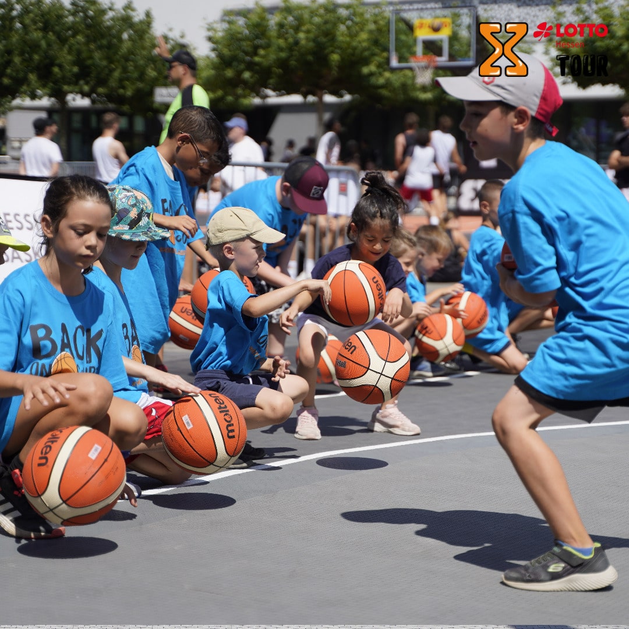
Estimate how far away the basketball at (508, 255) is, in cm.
439.5
